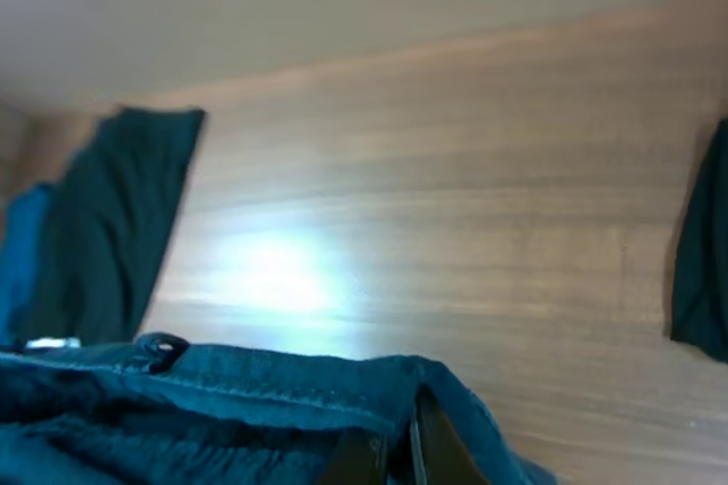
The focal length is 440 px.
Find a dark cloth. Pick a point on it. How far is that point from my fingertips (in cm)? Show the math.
Where the fingertips would meet: pixel (406, 401), depth ≈ 9.5 cm
Dark cloth: pixel (715, 256), depth ≈ 41.1 cm
Forward = object depth - fingertip depth = 41.1 - 9.5 = 31.6 cm
Right of the fingertips ≈ 29.2 cm
Down from the fingertips ≈ -2.0 cm
Straight-line distance = sqrt(forward^2 + right^2 + down^2) = sqrt(31.6^2 + 29.2^2 + (-2.0)^2) = 43.1 cm
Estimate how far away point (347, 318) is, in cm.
53.8
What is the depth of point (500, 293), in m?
0.487
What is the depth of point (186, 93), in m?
0.763
